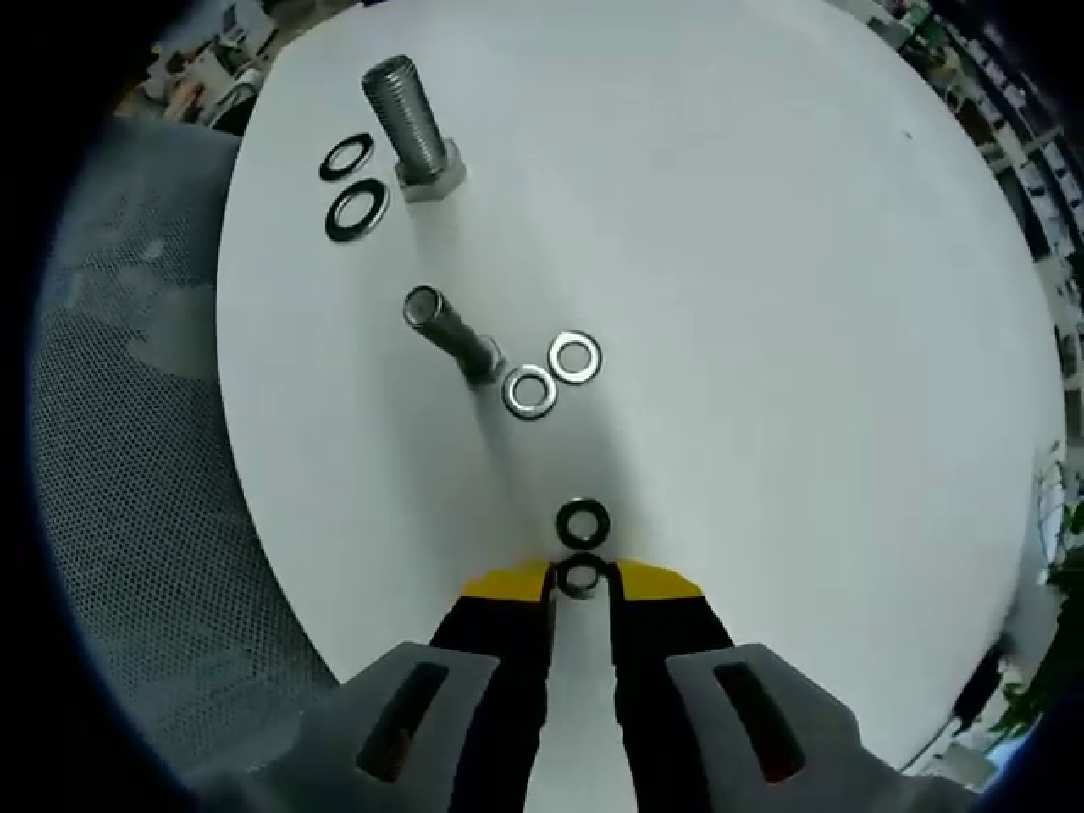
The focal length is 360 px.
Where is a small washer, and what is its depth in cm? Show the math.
Location: (569, 337)
Edges: (555, 338), (593, 377)
Size in the image = √((593 − 555)² + (377 − 338)²) = 54 px
Physical size ≈ 1.9 cm
Distance from the camera = focal length × physical size / size in the image = 360 × 1.9 / 54 = 12.7 cm
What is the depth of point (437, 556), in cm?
12.1
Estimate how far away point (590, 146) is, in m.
0.135
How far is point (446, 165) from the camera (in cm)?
11.9
